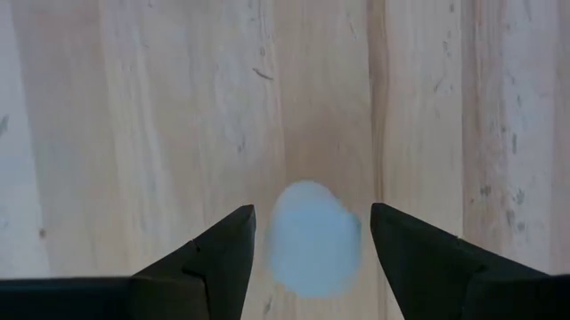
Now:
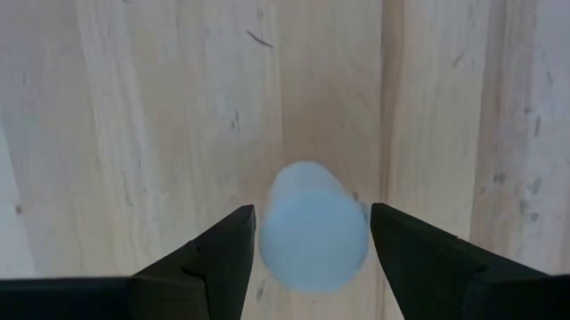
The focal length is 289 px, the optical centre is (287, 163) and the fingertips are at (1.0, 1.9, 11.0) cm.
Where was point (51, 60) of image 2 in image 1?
[79, 97]
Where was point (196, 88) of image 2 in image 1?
[206, 117]
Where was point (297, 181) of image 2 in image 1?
[298, 196]
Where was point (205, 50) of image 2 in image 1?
[214, 84]
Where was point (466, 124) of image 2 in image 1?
[450, 142]
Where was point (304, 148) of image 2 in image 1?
[304, 169]
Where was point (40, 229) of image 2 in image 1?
[61, 252]
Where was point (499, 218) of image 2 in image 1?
[489, 227]
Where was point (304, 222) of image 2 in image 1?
[304, 231]
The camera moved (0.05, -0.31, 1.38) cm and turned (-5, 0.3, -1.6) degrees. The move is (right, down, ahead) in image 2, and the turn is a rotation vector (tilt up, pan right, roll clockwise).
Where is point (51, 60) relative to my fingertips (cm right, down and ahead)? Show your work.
Match in image 1: (79, 97)
Lens distortion: small
With the camera's turn undone = (79, 97) rotated by (5, -0.3, 1.6) degrees = (74, 63)
Shift in x = 74 - 51 = 23 px
Pixels from centre = 74 - 287 = -213 px
Depth = (focal length * move right - pixels from centre * move ahead) / shift = (289 * 0.05 - (-213) * 1.38) / 23 = (14.45 - (-293.94)) / 23 = 308.39 / 23 = 13.4 cm
Right of the camera ~ -11.1 cm
Down from the camera ~ -4.8 cm
From the fingertips = (right, down, depth) - fingertips = (-11.1, -4.8, 13.4) - (1.0, 1.9, 11.0) = (-12.1, -6.7, 2.4) cm
Is that point where the fingertips would close? no
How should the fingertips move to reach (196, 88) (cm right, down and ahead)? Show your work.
Match in image 1: (206, 117)
Lens distortion: small
With the camera's turn undone = (206, 117) rotated by (5, -0.3, 1.6) degrees = (205, 88)
Shift in x = 205 - 196 = 9 px, too small to triangulate
Depth ~ 13.6 cm
Right of the camera = (x - centre x) * depth / focal length = (196 - 287) * 13.6 / 289 = -4.3 cm
Down from the camera = (y - centre y) * depth / focal length = (88 - 163) * 13.6 / 289 = -3.5 cm
From the fingertips = (right, down, depth) - fingertips = (-4.3, -3.5, 13.6) - (1.0, 1.9, 11.0) = (-5.3, -5.4, 2.6) cm
Is that point where the fingertips would close? no
